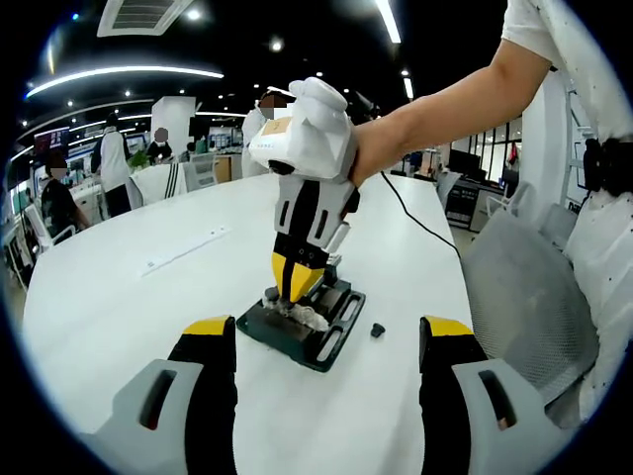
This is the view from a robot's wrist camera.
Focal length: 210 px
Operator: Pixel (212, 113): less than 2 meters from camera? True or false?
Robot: false
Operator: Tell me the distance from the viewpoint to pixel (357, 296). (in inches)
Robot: Around 12.4 inches.
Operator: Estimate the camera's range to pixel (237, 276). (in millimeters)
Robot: Pixel (237, 276) sits about 356 millimeters away.
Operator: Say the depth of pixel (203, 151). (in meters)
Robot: Looks like 3.230 meters.
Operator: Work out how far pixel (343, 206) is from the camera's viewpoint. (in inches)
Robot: I'd say 7.1 inches.
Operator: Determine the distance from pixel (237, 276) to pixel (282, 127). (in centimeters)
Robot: Around 30.1 centimeters.
